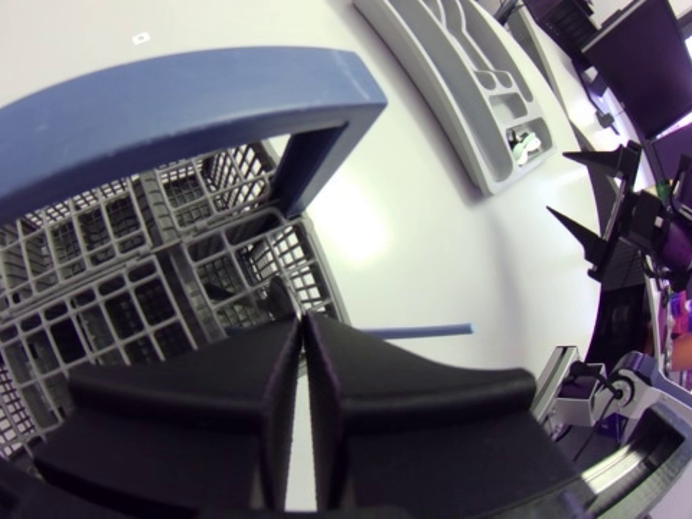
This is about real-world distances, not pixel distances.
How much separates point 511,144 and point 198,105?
48.9cm

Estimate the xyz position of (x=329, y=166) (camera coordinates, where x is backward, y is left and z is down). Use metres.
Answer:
(-0.096, 0.005, -0.028)

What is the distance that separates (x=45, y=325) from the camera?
87 mm

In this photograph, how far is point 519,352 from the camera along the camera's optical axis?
14.87 inches

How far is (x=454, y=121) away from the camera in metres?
0.342

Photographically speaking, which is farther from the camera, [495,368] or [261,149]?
[495,368]

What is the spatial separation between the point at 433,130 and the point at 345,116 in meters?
0.353

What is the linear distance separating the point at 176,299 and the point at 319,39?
0.350 m

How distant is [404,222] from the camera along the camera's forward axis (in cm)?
32.4

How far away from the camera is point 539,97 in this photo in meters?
0.577

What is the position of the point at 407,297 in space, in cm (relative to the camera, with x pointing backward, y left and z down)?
(-31.0, -5.9, 3.7)

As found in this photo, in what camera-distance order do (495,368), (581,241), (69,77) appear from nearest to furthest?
(69,77) → (581,241) → (495,368)

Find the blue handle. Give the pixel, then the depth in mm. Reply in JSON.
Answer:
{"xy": [143, 100], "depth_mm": 35}

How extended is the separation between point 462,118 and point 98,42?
16.34 inches

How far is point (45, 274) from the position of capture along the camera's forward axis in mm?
91

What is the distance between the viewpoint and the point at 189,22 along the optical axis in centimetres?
25.8

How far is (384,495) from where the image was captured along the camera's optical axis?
31 mm

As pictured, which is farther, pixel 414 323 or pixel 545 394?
pixel 545 394
